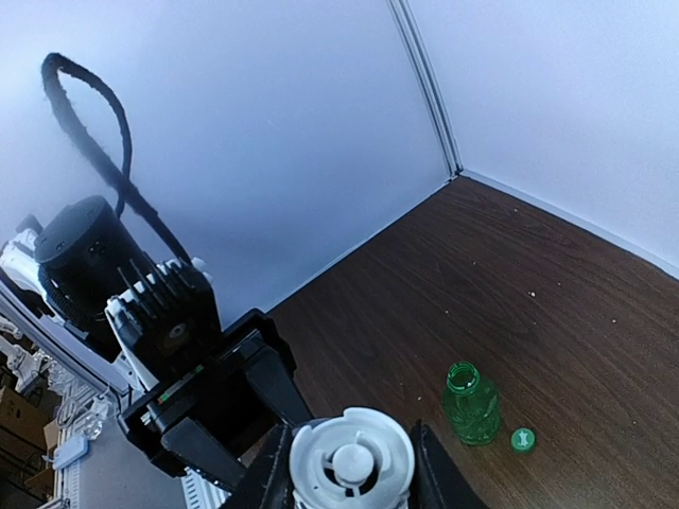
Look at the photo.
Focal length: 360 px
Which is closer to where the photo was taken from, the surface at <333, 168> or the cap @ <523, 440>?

cap @ <523, 440>

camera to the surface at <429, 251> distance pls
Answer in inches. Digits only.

26.6

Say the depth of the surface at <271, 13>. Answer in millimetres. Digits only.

545

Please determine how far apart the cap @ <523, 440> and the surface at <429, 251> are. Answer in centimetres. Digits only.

39.8

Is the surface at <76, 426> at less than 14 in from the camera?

Nope.

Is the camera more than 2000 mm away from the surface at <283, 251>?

Nope.

